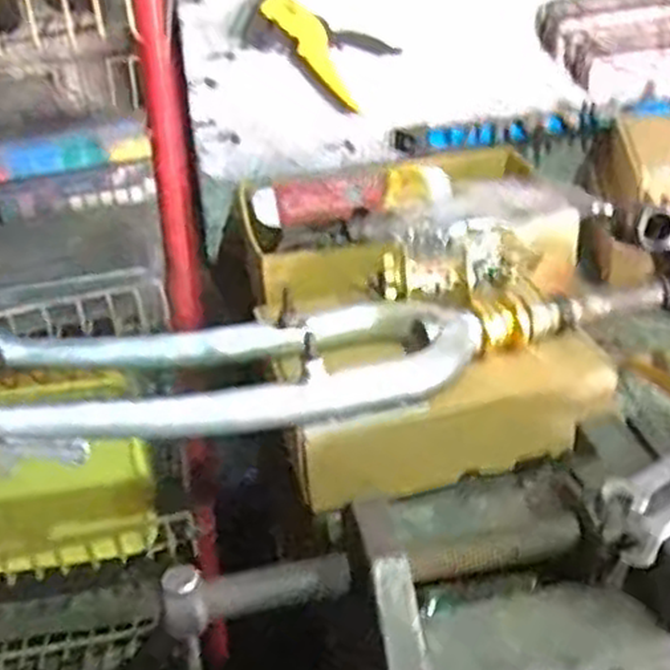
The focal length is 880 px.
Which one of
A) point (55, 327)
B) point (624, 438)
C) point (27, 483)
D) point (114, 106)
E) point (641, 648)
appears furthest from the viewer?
point (114, 106)

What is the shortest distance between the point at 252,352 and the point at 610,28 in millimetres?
596

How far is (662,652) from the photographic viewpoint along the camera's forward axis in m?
0.554

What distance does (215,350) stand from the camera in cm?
75.5

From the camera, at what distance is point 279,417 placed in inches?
26.32

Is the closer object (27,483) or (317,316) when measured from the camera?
(317,316)

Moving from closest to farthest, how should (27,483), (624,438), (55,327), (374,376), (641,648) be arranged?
1. (641,648)
2. (624,438)
3. (374,376)
4. (55,327)
5. (27,483)

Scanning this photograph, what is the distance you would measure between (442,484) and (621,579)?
179 millimetres

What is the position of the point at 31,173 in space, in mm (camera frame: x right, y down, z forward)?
(-300, -160, 860)

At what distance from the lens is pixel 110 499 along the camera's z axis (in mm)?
903

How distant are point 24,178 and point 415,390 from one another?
452 millimetres

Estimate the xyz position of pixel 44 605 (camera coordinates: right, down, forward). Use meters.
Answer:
(-0.373, 0.345, 1.170)

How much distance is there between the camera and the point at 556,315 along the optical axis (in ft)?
2.483

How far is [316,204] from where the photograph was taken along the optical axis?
3.125ft

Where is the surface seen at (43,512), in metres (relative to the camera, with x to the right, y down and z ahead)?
(-0.289, 0.174, 0.894)

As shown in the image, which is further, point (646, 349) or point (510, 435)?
point (646, 349)

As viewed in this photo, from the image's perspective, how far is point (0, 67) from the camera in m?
0.916

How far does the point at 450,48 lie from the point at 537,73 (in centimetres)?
11.4

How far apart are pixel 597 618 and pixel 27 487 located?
55.7cm

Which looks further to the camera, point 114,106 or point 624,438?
point 114,106

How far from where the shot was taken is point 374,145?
1.016 meters

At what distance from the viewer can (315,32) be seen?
3.036 feet

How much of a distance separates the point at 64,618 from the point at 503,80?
87.8cm
